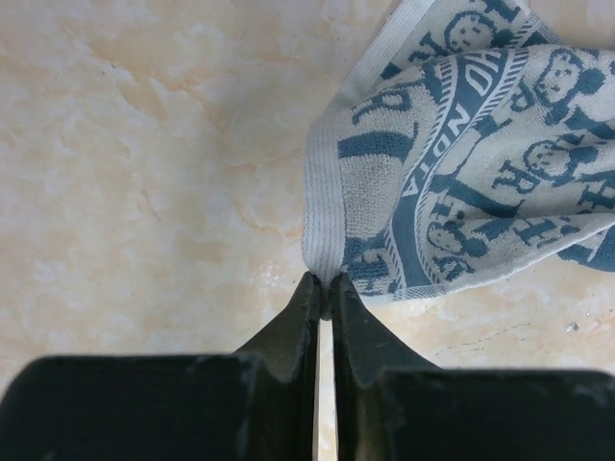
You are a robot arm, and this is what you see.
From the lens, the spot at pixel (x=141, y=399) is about 3.2cm away.
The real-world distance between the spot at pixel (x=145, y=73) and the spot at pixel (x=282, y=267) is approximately 13.1cm.
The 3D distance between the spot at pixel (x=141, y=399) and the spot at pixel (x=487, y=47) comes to 24.3cm.
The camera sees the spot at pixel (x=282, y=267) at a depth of 25.6cm.
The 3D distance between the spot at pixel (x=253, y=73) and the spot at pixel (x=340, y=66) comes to 4.7cm.
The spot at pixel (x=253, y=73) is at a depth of 22.2cm.
